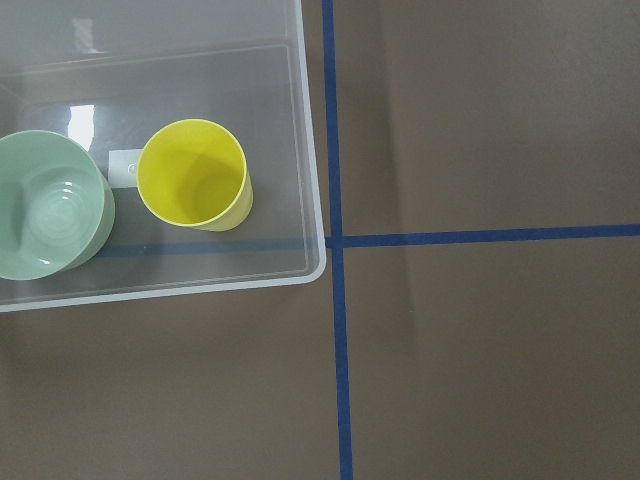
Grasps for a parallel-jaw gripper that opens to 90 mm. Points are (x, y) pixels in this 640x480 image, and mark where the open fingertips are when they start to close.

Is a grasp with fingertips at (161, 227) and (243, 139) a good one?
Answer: Yes

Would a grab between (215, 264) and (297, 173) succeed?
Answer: No

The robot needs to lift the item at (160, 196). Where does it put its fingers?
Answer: [[157, 224], [244, 138]]

